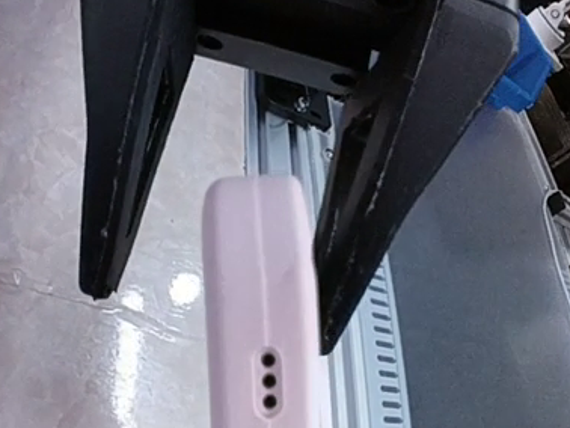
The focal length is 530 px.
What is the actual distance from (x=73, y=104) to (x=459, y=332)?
344 mm

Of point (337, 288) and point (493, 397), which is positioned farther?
point (493, 397)

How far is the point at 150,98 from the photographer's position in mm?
95

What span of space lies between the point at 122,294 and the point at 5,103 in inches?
5.21

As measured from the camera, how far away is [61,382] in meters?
0.224

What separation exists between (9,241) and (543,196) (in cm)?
70.9

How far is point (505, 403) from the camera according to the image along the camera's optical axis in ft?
1.375

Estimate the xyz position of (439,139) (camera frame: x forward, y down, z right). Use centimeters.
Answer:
(9.7, -1.4, 2.9)

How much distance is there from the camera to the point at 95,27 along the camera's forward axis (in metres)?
0.091

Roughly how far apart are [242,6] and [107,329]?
0.186 meters

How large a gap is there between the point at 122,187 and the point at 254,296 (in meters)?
0.047

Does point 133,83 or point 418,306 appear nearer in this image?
point 133,83

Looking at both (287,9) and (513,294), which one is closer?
(287,9)

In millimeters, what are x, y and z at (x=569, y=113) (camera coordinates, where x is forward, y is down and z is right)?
(3431, -700, 2055)

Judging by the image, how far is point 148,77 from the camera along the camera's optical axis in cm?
9.2

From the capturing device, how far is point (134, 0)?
9.1cm

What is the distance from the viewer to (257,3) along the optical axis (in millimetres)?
120

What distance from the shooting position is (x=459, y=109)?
0.097m

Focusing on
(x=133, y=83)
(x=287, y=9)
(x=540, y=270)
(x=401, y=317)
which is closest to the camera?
(x=133, y=83)

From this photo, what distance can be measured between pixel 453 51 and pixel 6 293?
22.2 cm

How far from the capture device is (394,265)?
0.414 metres

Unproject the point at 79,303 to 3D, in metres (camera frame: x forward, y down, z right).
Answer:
(0.249, 0.045, -0.102)

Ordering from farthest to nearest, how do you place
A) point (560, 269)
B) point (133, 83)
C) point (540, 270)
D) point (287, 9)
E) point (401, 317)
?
1. point (560, 269)
2. point (540, 270)
3. point (401, 317)
4. point (287, 9)
5. point (133, 83)
